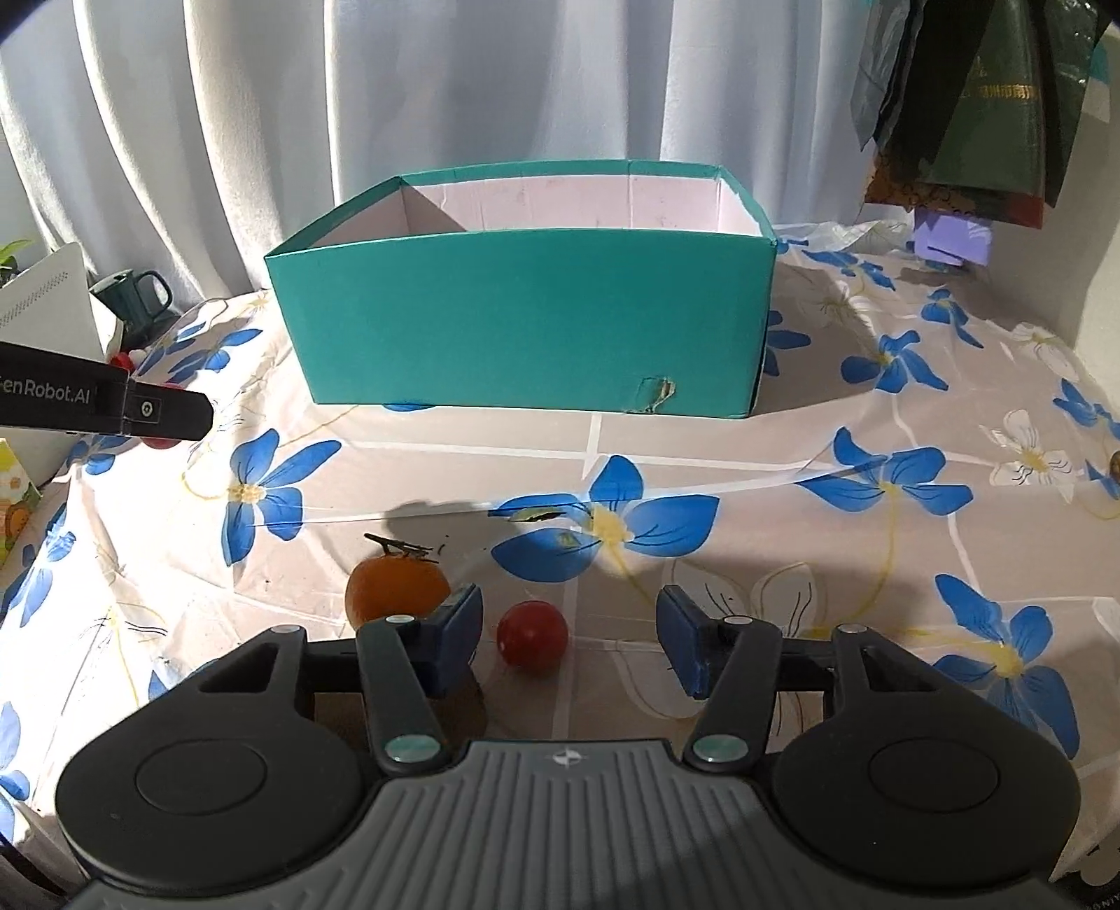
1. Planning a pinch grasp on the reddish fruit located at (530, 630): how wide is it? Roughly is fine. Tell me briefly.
Something like 1 inch.
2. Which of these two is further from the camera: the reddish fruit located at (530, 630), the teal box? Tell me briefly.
My answer is the teal box.
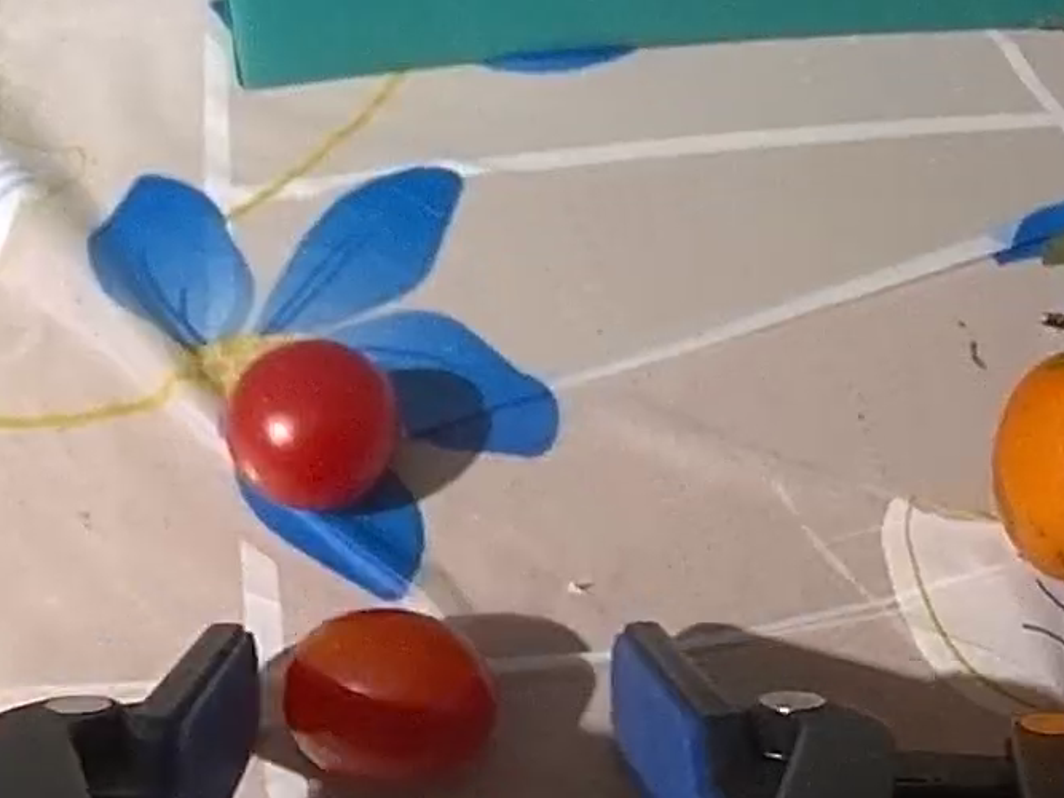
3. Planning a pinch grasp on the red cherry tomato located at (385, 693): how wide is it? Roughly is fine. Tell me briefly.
Something like 1 inch.
